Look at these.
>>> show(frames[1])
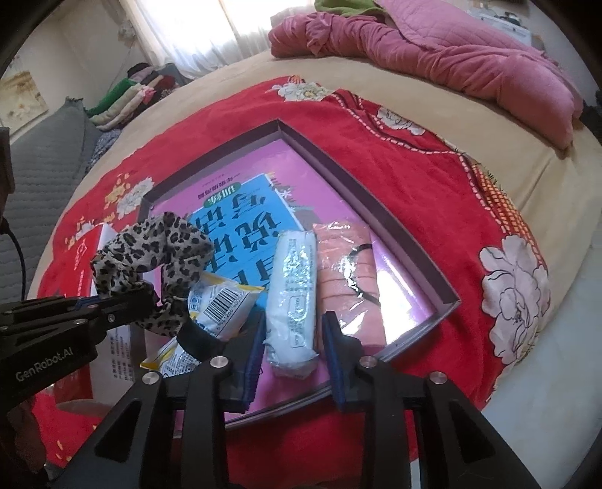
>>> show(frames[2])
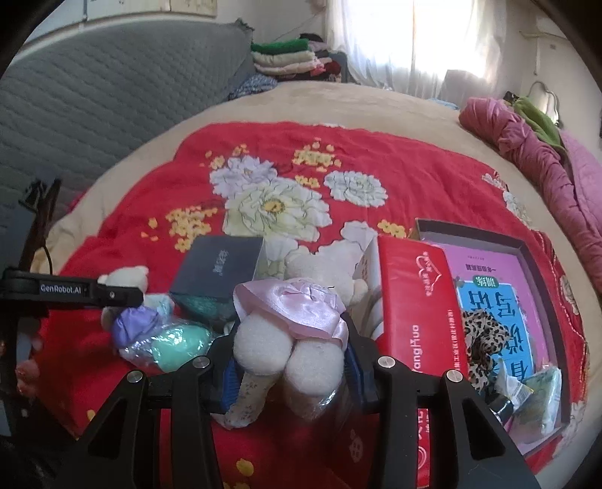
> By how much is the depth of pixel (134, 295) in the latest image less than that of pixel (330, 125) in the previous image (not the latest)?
4.0 in
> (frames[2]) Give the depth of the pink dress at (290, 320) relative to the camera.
about 3.6 in
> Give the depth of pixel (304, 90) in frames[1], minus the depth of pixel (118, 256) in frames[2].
4.7 in
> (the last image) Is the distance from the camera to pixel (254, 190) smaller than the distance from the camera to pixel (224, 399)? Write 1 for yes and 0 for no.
0
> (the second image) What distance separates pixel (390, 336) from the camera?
about 4.7 in
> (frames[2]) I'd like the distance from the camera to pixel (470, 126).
about 28.6 in
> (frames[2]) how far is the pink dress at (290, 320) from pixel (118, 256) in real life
about 12.2 in
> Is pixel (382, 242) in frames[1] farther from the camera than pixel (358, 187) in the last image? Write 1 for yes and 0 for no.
0
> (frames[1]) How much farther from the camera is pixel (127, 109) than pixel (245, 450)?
about 40.0 in
